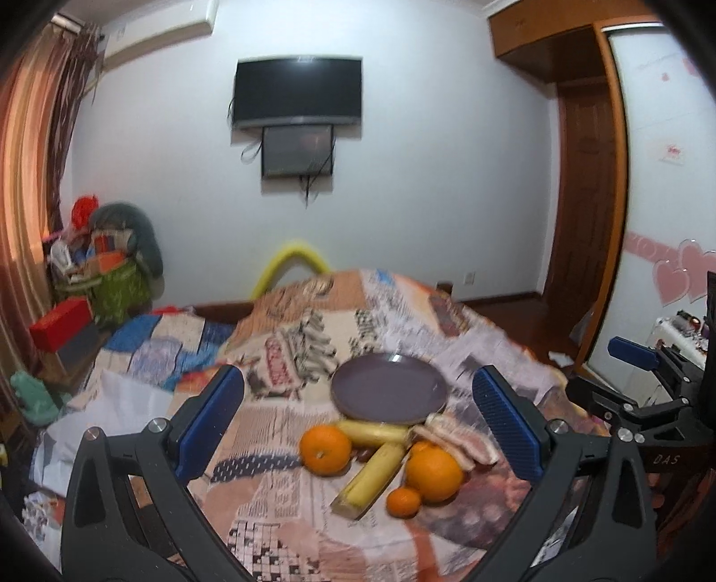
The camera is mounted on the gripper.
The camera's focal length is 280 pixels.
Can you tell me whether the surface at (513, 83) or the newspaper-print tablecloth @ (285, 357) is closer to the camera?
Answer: newspaper-print tablecloth @ (285, 357)
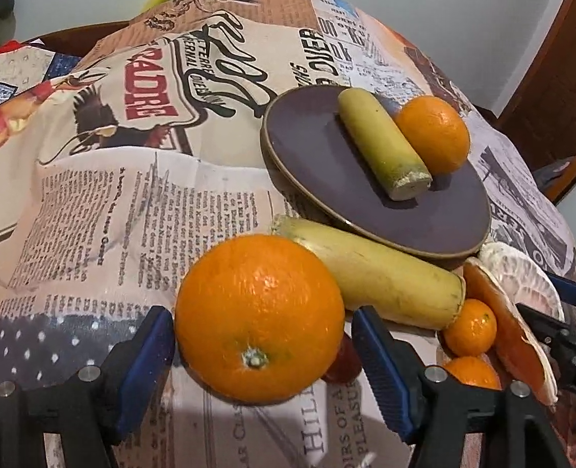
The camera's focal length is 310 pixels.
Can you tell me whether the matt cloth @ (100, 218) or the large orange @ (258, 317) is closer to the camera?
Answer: large orange
